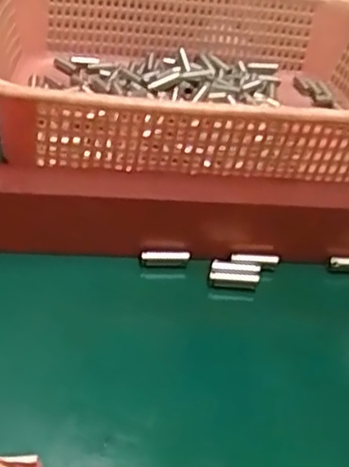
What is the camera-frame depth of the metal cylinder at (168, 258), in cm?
33.9
